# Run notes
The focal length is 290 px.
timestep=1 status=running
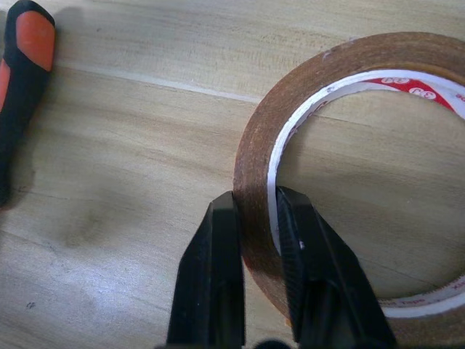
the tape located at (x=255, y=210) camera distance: 9.8 centimeters
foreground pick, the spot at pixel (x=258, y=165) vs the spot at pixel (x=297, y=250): the spot at pixel (x=297, y=250)
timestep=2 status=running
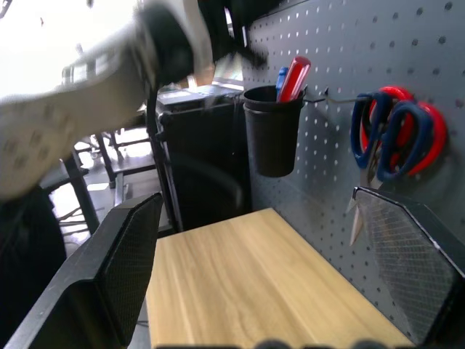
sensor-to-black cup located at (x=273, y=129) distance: 37.5 centimeters
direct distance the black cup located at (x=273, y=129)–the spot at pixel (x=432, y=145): 17.9 centimeters
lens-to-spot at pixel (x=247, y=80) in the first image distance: 12.8 centimeters
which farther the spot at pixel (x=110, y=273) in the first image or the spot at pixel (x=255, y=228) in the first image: the spot at pixel (x=110, y=273) in the first image
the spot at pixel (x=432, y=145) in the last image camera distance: 24.6 centimeters
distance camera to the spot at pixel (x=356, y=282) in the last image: 39.5 centimeters
